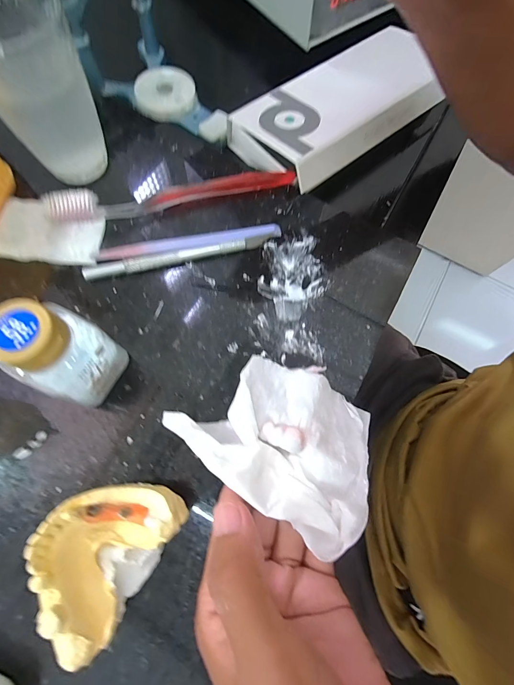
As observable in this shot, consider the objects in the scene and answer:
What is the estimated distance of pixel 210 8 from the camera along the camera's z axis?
36.6cm

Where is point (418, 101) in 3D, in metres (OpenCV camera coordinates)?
(0.143, -0.214, 0.278)

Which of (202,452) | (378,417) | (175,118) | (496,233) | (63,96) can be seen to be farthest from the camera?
(496,233)

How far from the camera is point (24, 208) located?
0.773 ft

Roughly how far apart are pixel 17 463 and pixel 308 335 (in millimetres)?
196

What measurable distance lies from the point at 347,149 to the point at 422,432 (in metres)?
0.30

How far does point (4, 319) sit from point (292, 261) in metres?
0.18

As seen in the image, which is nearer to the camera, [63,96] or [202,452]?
[202,452]

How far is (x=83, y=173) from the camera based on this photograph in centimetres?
24.5

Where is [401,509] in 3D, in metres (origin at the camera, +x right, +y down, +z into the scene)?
(0.153, 0.177, 0.331)

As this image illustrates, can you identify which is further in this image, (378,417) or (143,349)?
(378,417)

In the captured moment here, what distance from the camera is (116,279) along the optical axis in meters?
0.23

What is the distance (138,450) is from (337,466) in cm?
11.7

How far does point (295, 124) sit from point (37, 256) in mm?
227

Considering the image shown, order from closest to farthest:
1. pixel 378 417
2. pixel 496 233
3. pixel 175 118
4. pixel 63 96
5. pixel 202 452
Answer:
1. pixel 202 452
2. pixel 63 96
3. pixel 175 118
4. pixel 378 417
5. pixel 496 233

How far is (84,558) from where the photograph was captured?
151mm

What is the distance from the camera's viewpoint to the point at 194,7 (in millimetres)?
385

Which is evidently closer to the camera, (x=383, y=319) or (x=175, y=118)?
(x=383, y=319)

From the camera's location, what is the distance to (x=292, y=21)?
29.5 cm

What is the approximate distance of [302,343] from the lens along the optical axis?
0.22 m

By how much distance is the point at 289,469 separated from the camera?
166mm

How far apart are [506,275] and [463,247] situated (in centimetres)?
18.7

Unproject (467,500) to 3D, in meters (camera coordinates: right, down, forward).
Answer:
(0.177, 0.133, 0.264)
